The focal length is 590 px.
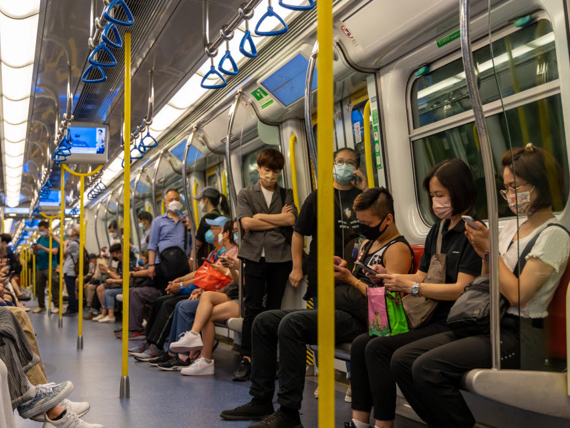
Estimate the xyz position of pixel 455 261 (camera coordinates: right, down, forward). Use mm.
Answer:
(823, 227, 2853)

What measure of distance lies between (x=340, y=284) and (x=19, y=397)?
184 centimetres

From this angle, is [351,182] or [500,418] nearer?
[500,418]

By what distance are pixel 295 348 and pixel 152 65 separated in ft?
12.9

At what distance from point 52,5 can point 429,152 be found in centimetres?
332

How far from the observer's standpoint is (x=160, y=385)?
15.2 feet

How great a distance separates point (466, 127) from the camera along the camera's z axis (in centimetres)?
369

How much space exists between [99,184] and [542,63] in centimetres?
1286

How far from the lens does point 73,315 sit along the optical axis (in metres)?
11.7

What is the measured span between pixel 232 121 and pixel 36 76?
2886mm

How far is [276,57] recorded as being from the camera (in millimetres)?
5146

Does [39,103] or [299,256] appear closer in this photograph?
[299,256]

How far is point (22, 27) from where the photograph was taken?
5.74 m

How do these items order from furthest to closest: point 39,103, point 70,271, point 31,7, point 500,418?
point 70,271, point 39,103, point 31,7, point 500,418

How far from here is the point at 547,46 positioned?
2.56 meters

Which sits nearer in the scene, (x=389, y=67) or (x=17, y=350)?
(x=17, y=350)

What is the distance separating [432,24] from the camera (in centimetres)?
348

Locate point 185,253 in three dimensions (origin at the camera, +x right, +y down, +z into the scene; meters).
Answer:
(-1.20, 0.47, 7.15)

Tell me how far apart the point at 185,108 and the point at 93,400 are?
4.89m

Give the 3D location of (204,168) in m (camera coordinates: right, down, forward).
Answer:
(-0.95, -0.53, 6.96)

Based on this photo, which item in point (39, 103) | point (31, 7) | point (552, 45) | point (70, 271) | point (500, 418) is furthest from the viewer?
point (70, 271)

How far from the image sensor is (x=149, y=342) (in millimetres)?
6031

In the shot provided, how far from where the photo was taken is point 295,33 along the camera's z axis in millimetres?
5027
